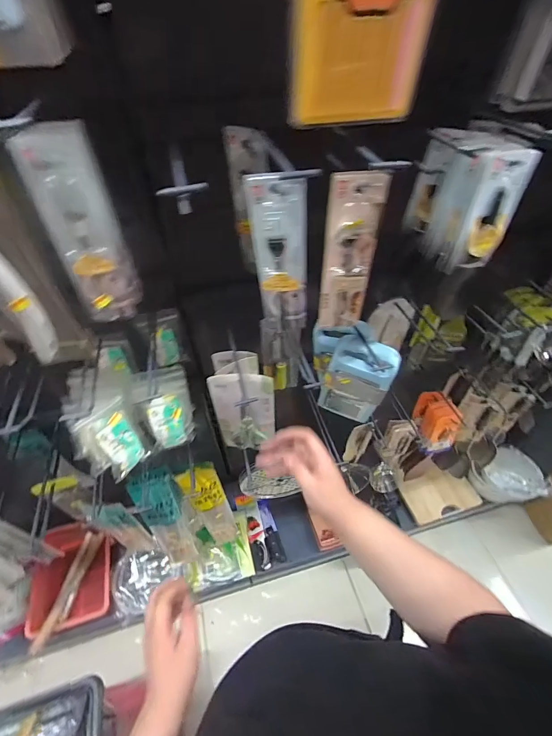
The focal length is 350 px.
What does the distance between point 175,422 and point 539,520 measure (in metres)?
1.421

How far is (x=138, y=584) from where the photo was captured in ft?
3.996

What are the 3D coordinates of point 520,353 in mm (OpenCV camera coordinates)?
(555, -33, 788)

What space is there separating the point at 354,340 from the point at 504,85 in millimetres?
388

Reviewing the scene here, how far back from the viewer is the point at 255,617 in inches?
79.63

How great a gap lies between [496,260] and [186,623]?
867 millimetres

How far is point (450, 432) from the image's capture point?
96.4 centimetres

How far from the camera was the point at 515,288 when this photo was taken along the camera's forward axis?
0.741 meters

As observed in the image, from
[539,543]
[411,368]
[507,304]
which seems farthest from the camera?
[539,543]

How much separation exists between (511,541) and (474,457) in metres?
0.530

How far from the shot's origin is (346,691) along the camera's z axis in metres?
0.345

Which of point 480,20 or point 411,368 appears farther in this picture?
point 411,368

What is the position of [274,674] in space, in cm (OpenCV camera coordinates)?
(-0.1, 32.4, 36.7)

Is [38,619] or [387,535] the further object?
[38,619]

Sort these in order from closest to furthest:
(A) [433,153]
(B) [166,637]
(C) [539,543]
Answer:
(B) [166,637] < (A) [433,153] < (C) [539,543]

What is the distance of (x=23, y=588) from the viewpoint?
1.188m

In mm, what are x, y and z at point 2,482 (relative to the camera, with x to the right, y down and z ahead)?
(-907, 380, 1150)

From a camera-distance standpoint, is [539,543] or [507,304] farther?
[539,543]

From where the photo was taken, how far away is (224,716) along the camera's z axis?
13.60 inches

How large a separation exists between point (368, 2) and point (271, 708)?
651 millimetres

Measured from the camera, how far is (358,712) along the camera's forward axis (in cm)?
33.2

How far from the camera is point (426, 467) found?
136.7cm

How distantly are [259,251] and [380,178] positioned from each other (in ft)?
0.555
